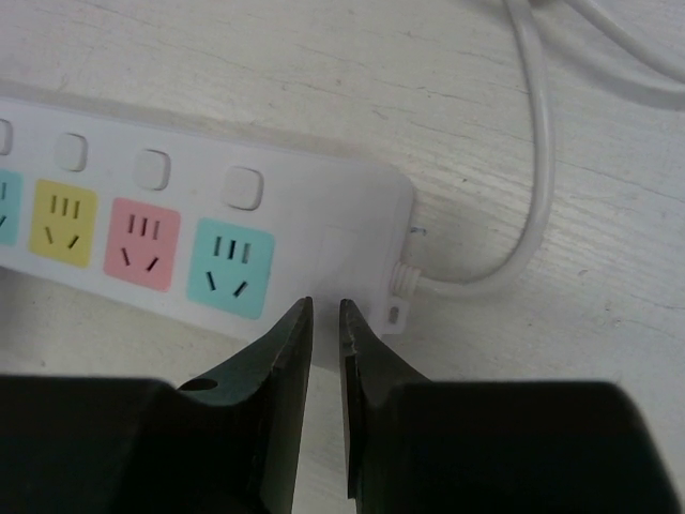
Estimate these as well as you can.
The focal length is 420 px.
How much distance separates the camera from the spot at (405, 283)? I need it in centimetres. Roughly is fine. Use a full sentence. The estimated depth of the spot at (405, 283) from the camera is 16 centimetres.
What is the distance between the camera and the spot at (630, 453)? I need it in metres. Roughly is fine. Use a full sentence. The distance from the camera to the spot at (630, 453) is 0.03 metres.
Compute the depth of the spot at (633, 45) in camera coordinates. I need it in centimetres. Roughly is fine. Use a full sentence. The spot at (633, 45) has a depth from the camera of 15 centimetres.
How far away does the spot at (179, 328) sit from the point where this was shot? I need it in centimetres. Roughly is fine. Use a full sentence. The camera is separated from the spot at (179, 328) by 21 centimetres.
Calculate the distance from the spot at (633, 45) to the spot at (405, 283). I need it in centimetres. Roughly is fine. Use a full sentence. In the real scene, the spot at (633, 45) and the spot at (405, 283) are separated by 12 centimetres, point to point.
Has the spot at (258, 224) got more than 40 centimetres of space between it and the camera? No.
